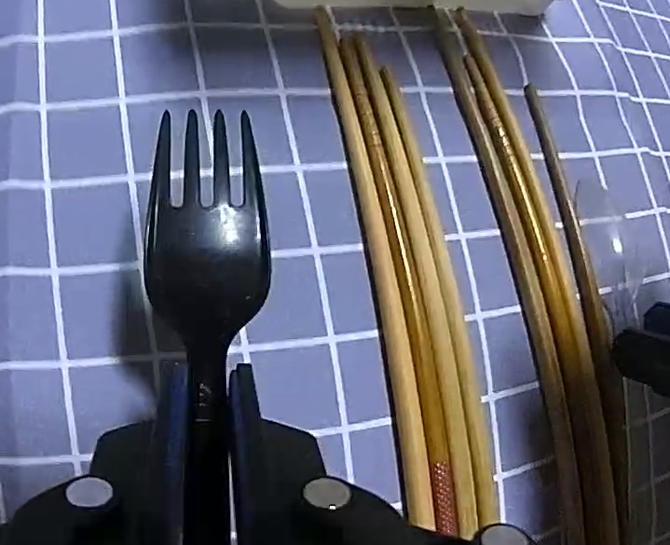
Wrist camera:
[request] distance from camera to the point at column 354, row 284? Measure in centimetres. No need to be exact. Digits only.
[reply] 18
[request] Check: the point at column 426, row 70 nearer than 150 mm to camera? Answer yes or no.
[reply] no
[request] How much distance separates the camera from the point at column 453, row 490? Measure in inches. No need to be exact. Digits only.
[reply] 7
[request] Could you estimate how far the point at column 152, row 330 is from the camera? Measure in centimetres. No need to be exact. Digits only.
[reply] 16
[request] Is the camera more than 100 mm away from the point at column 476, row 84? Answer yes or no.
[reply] yes
